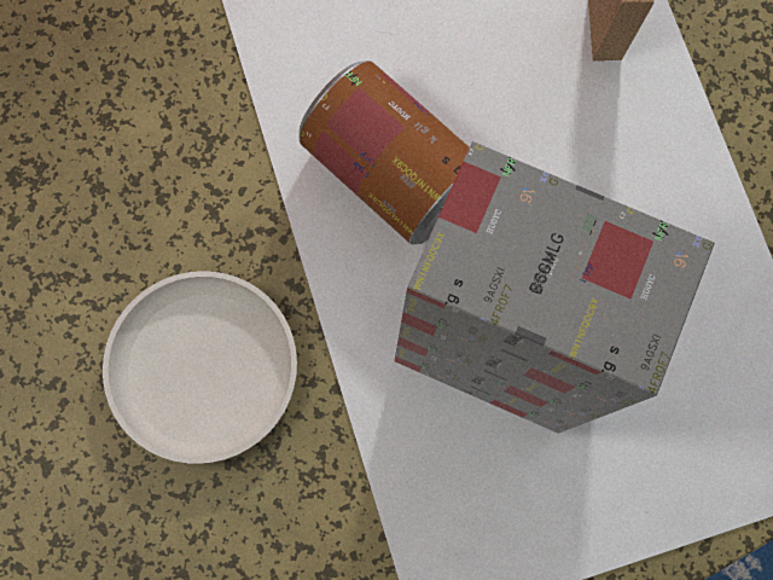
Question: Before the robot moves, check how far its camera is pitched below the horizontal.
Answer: roughly 78°

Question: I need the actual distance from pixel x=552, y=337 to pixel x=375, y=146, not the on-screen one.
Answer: roughly 24 cm

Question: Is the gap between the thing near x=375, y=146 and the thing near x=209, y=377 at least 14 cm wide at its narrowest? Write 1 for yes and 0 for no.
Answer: 0

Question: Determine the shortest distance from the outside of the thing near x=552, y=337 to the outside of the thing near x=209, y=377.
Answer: roughly 6 cm

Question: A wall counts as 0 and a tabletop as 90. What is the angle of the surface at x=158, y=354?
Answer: roughly 90°

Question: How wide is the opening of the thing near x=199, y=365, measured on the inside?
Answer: roughly 12 cm

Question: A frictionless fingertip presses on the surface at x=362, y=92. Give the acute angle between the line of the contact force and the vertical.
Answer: roughly 11°

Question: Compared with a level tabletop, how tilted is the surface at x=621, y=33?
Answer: roughly 90°

